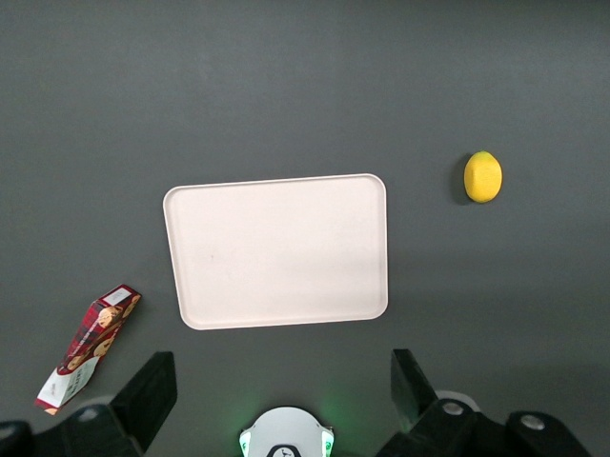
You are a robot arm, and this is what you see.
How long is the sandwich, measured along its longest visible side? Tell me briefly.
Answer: I don't see any sandwich in this image.
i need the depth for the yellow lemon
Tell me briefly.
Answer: Roughly 57.6 centimeters.
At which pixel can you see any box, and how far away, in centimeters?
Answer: x=91, y=347, 60.7 centimeters
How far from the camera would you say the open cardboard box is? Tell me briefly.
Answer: I can't spot any open cardboard box.
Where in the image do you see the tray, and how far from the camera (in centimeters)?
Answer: x=277, y=249, 64.1 centimeters
